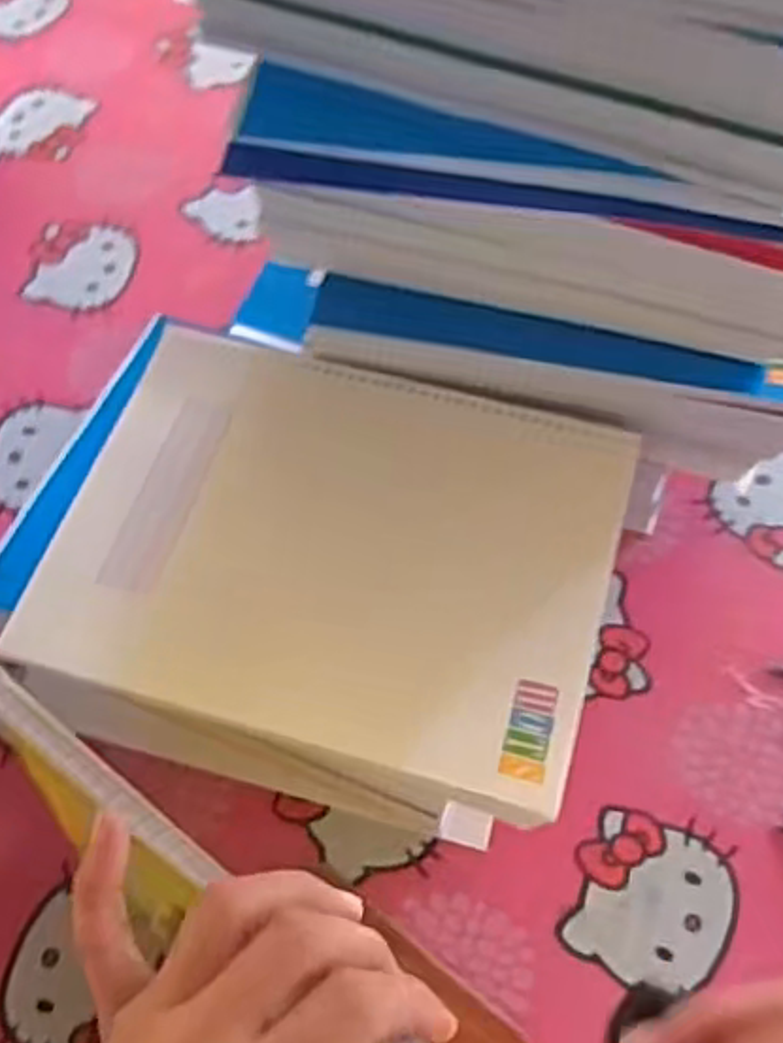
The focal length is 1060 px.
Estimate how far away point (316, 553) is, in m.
0.487
